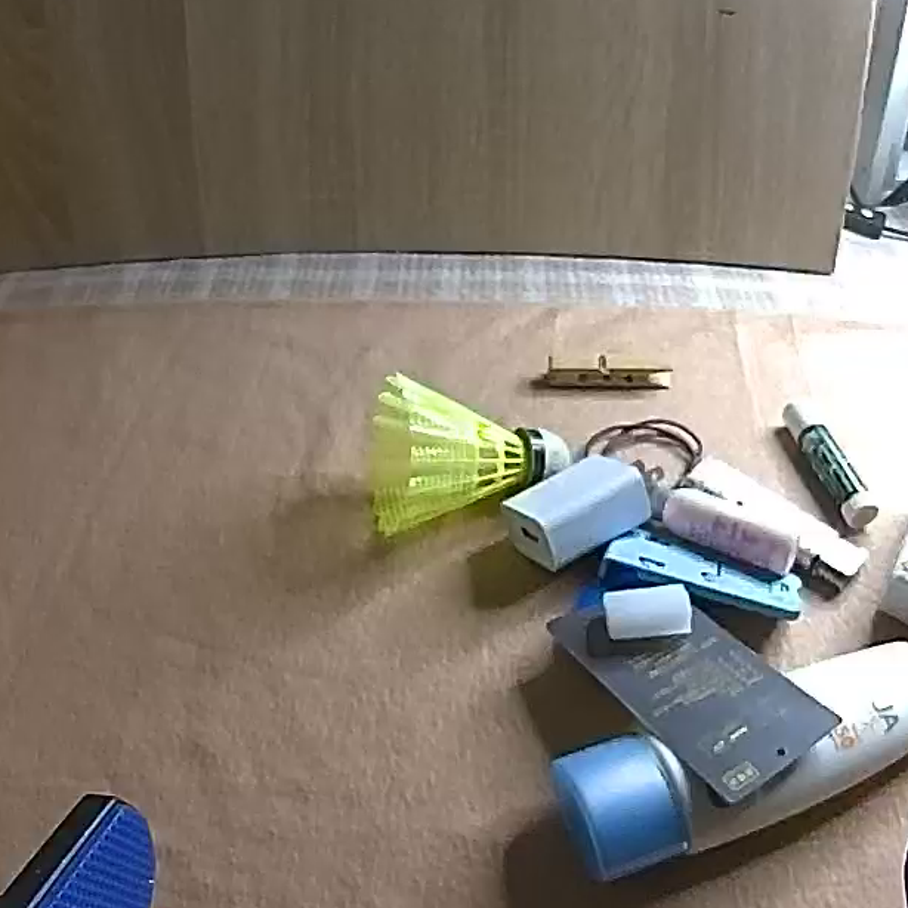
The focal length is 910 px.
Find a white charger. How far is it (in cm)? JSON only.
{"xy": [578, 512], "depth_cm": 34.0}
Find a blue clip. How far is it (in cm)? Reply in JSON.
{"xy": [697, 581], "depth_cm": 33.3}
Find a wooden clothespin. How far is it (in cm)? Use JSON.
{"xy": [601, 377], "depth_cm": 42.7}
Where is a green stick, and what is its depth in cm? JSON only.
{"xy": [830, 463], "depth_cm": 39.1}
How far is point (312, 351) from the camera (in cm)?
44.6
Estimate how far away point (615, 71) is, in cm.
44.4
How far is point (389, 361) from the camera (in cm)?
44.0
